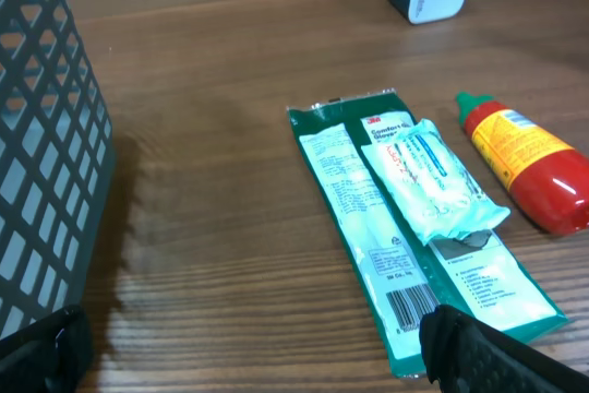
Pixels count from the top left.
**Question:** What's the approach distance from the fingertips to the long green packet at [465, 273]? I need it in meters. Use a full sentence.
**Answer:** The approach depth from the fingertips to the long green packet at [465, 273] is about 0.157 m.

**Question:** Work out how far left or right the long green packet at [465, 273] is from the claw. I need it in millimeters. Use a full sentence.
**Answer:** Lining my fingers up with the long green packet at [465, 273] takes a sideways move of 164 mm to the right.

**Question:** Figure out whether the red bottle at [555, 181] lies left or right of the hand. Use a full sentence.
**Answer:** In the photo, the red bottle at [555, 181] is found to the right of the gripper.

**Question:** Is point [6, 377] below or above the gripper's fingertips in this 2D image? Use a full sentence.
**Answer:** Point [6, 377] appears below the gripper's fingertips in the 2D image.

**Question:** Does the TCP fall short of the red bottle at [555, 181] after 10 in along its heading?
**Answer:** No

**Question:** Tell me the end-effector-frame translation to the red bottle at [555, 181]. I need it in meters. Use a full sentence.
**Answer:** Move 0.237 m to the right, 0.040 m down and 0.188 m forward.

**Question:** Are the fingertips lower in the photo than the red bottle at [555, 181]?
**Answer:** Yes.

